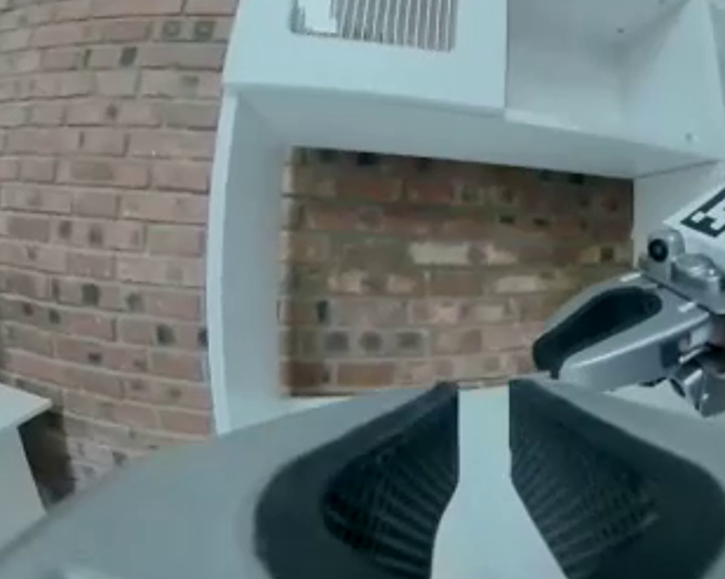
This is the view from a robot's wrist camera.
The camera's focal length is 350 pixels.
The picture puts pixel (651, 169) at a depth of 472 mm.
In this photo, of pixel (167, 228) and pixel (716, 151), the one closer to the camera is pixel (716, 151).
Measured from the camera, pixel (242, 409) is 455 mm away.
Looking at pixel (177, 162) and pixel (524, 137), the camera sits closer to pixel (524, 137).
Measured in 3D, the distance from pixel (242, 409) to pixel (683, 71) is 872 mm.
